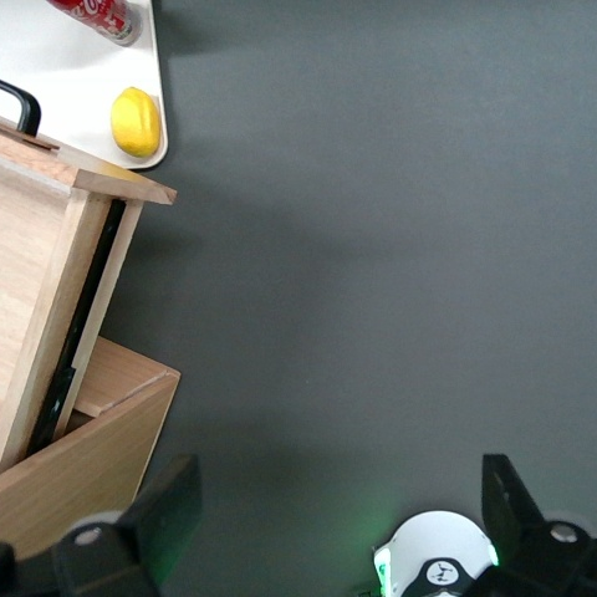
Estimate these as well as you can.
In the image from the wrist camera, what shift lines the gripper up on the drawer at column 25, row 274 in inches? Answer: left: 12.4 in and up: 1.5 in
Is the drawer at column 25, row 274 beyond where the jaws end up after a 8.9 in advance along their pointing direction? Answer: yes
